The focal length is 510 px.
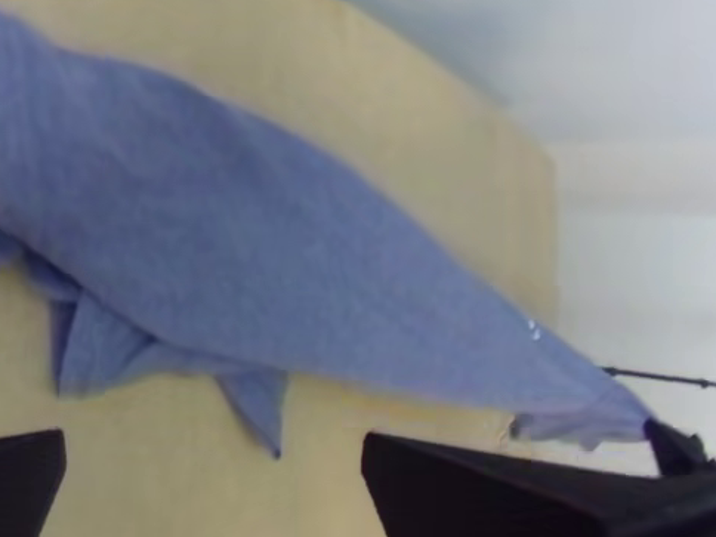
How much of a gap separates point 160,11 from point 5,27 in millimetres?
104

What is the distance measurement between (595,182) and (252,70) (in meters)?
1.162

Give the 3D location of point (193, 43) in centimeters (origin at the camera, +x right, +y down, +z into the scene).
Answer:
(-9.3, -14.2, 28.3)

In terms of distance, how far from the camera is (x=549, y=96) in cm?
88.4

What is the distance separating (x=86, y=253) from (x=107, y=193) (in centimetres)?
3.1

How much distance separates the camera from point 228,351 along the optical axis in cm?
27.2

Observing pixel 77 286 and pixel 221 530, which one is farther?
pixel 221 530

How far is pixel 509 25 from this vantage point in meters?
0.643

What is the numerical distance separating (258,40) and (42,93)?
0.170 m

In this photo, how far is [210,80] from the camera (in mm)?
293

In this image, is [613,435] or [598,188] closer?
[613,435]

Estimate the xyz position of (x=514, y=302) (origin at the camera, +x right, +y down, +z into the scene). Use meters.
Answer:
(0.214, 0.041, 0.672)

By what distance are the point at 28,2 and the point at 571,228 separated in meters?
1.592

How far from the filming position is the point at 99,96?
0.214m

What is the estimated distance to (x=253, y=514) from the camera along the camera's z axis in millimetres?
317

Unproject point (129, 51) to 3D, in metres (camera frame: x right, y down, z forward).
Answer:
(-0.120, -0.127, 0.249)

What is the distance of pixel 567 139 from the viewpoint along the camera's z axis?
1114 mm

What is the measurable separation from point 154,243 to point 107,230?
0.084 ft

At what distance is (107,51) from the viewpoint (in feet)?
0.782

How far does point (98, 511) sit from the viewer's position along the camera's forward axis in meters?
0.228

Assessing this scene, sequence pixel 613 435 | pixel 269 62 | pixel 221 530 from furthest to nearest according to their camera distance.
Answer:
pixel 613 435, pixel 269 62, pixel 221 530

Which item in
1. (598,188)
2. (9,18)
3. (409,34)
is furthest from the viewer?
(598,188)

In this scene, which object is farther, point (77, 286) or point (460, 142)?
point (460, 142)
